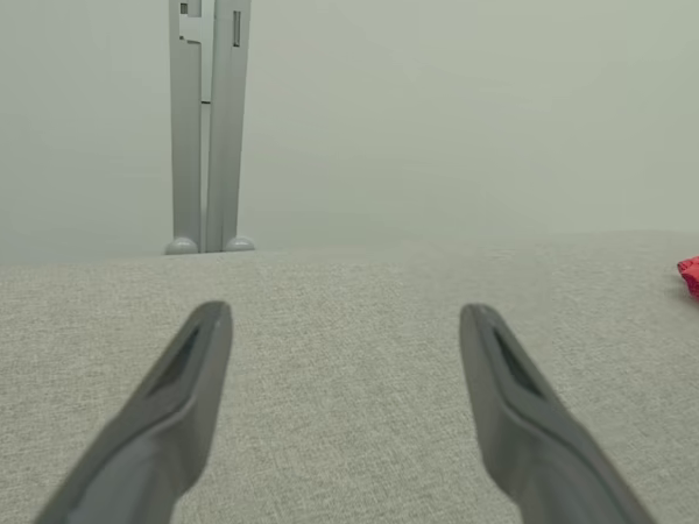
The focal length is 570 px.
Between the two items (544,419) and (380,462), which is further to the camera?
(380,462)

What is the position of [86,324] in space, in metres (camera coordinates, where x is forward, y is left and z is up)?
(0.297, 0.140, -0.033)

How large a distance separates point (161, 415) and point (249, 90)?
625 mm

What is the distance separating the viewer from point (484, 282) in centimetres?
41.2

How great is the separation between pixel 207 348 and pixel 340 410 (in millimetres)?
181

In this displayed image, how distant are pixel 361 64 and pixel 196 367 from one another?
660mm

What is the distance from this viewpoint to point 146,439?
2.85 inches

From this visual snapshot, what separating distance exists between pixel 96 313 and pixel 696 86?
983mm

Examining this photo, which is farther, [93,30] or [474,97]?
[474,97]

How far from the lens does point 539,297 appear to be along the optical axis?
1.315 ft

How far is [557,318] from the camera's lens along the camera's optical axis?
0.374 m

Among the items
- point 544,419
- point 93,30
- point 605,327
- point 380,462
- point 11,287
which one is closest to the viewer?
point 544,419

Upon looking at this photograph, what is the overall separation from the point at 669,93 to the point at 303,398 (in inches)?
35.40

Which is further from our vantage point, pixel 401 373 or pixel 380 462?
pixel 401 373

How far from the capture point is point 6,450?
0.212m

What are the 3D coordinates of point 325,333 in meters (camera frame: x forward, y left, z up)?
(0.319, 0.013, -0.040)

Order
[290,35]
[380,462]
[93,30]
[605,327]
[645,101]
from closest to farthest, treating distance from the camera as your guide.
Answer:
1. [380,462]
2. [605,327]
3. [93,30]
4. [290,35]
5. [645,101]

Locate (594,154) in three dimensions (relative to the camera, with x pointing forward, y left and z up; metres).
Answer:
(0.913, -0.385, 0.169)

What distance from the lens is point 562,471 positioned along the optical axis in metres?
0.072

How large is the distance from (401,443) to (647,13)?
825 millimetres

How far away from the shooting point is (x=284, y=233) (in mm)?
759

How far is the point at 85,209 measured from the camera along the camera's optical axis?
2.128 ft

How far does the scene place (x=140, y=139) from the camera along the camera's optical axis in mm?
639
